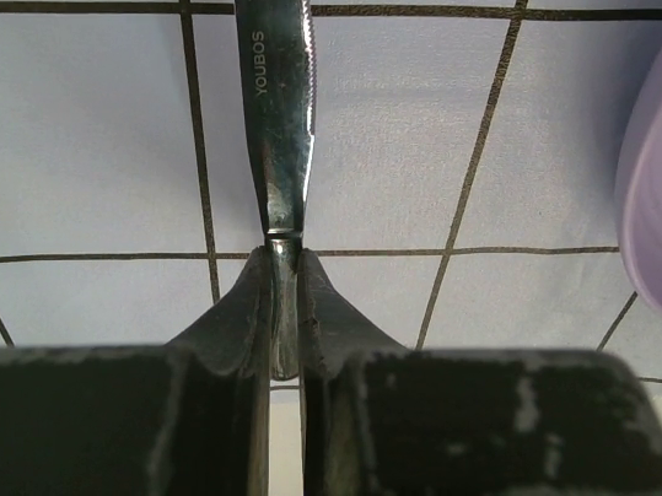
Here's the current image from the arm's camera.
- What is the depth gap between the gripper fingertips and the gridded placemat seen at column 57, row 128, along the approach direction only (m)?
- The remaining forward travel before the fingers are even with the gridded placemat seen at column 57, row 128 is 0.020 metres.
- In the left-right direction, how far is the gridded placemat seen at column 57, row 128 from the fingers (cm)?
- The side offset from the fingertips to the gridded placemat seen at column 57, row 128 works out to 6.3 centimetres left.
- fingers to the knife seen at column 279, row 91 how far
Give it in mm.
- Right now, the knife seen at column 279, row 91 is 59 millimetres from the gripper tips.
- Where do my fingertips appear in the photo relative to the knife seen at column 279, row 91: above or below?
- The fingertips appear below the knife seen at column 279, row 91 in the photo.
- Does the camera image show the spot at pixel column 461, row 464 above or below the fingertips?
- The spot at pixel column 461, row 464 appears below the fingertips in the camera image.
